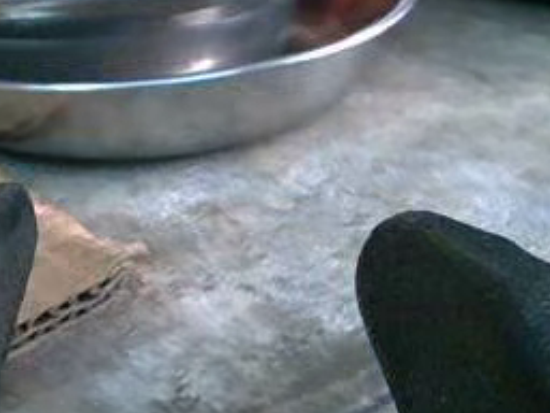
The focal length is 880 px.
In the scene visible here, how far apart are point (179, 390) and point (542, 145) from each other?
12.0 centimetres

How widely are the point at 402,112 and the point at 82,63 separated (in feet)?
0.29

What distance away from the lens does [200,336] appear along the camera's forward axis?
15.6cm

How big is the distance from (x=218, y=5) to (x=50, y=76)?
0.144 ft

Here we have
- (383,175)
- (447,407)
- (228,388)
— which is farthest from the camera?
(383,175)

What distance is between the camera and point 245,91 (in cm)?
21.0

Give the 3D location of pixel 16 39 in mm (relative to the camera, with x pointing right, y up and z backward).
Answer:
(-61, 39, -199)

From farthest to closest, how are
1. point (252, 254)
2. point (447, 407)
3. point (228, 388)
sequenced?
1. point (252, 254)
2. point (228, 388)
3. point (447, 407)

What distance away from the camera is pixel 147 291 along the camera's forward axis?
0.551 ft

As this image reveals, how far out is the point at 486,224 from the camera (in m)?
0.19

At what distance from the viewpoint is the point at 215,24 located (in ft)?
0.70

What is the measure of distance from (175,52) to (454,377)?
139 mm

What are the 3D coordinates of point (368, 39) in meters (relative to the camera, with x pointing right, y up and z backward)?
(0.022, 0.041, -0.217)

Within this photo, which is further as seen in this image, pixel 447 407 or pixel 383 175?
pixel 383 175

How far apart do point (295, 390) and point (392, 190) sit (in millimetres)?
69

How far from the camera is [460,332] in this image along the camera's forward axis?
0.280 feet

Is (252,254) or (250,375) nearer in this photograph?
(250,375)

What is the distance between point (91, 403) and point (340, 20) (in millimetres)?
172

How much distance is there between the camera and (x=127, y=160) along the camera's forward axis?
216 mm

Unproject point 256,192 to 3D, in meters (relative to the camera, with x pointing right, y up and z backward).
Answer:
(-0.005, 0.003, -0.203)

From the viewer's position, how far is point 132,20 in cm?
20.1

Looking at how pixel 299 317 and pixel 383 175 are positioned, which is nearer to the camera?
pixel 299 317

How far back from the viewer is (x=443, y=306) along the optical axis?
0.294ft
